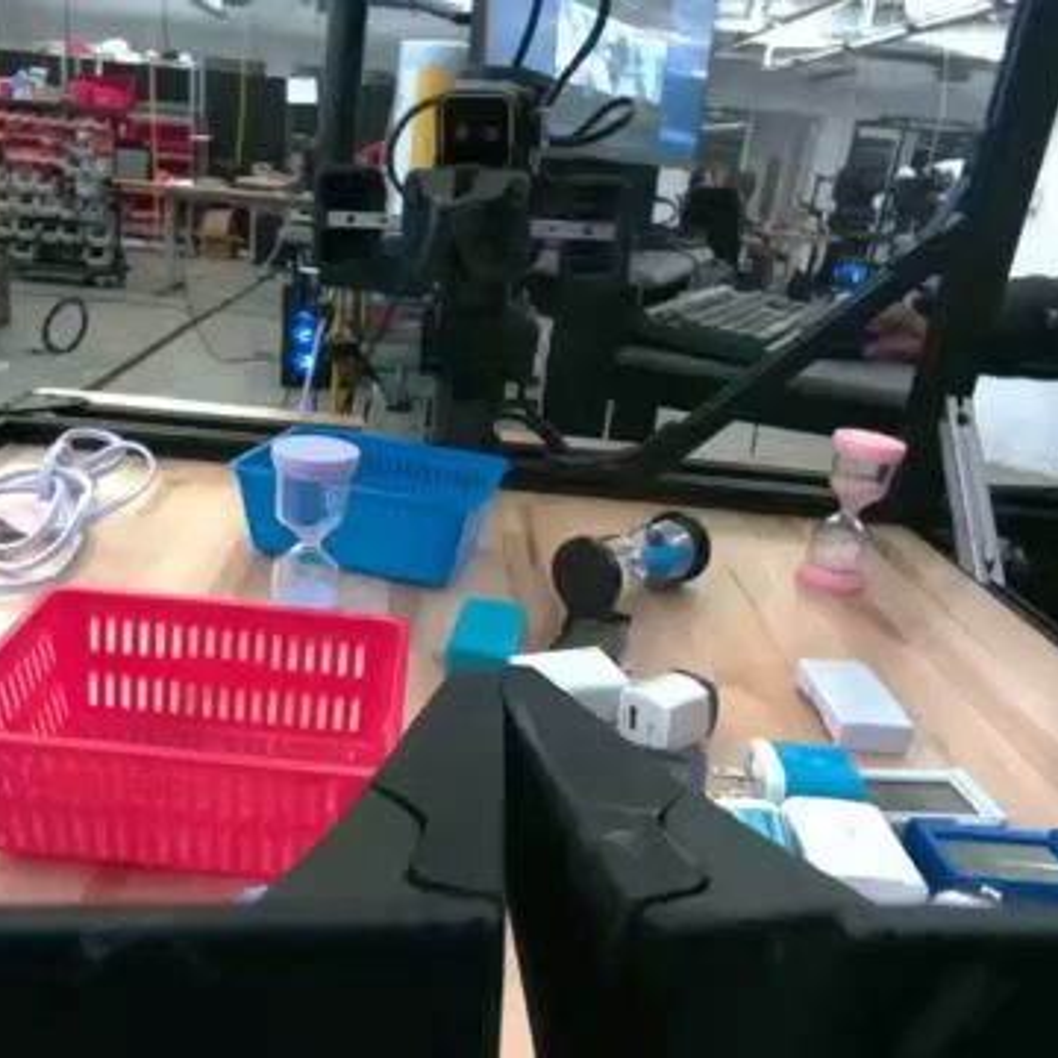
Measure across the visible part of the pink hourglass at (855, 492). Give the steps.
True size ≈ 10.7 cm
Edges: (830, 592), (871, 433)
Size in pixels = √((871 - 830)² + (592 - 433)²) = 164 px
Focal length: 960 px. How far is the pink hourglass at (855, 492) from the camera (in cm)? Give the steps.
Distance = focal length × true size / size in pixels = 960 × 10.7 / 164 = 62.6 cm
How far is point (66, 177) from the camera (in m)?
4.582
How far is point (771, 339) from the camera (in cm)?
101.4
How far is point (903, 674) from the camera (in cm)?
51.8
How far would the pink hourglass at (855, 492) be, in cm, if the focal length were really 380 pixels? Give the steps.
Distance = focal length × true size / size in pixels = 380 × 10.7 / 164 = 24.8 cm
